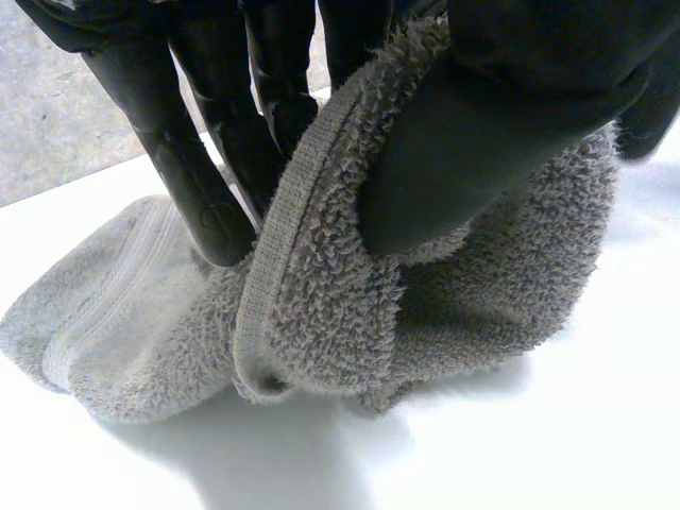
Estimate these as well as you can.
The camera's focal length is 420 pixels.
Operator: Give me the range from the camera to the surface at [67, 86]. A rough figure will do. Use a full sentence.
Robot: The estimated depth of the surface at [67, 86] from the camera is 61 cm.
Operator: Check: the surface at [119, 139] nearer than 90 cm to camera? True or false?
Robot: True
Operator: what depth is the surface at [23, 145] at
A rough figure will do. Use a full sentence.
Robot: The picture puts the surface at [23, 145] at a depth of 61 cm.
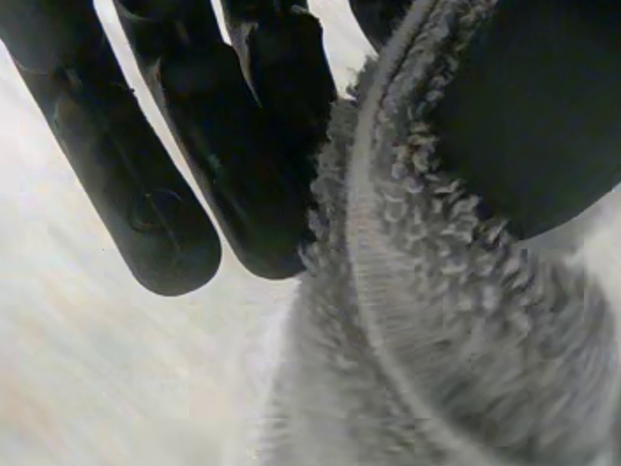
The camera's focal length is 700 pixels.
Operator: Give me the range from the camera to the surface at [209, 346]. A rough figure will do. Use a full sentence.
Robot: The estimated depth of the surface at [209, 346] from the camera is 60 cm.
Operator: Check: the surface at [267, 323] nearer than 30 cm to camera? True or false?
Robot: False
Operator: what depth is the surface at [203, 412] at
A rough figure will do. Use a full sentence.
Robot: The picture puts the surface at [203, 412] at a depth of 58 cm.
